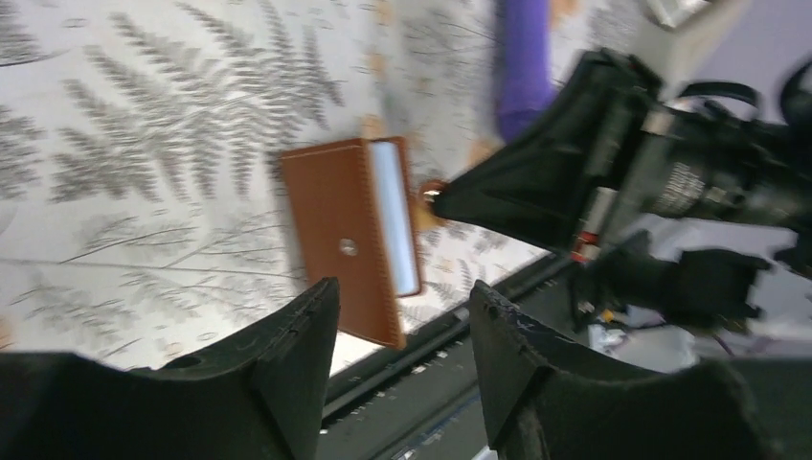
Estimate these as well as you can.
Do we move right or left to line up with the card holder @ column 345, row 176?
Left, as far as I can tell.

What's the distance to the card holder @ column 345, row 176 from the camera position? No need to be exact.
Roughly 20 centimeters from the viewpoint.

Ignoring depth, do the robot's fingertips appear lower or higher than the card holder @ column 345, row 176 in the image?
In the image, the robot's fingertips appear lower than the card holder @ column 345, row 176.

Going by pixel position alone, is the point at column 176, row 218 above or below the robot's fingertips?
In the camera image, the point at column 176, row 218 is above the robot's fingertips.

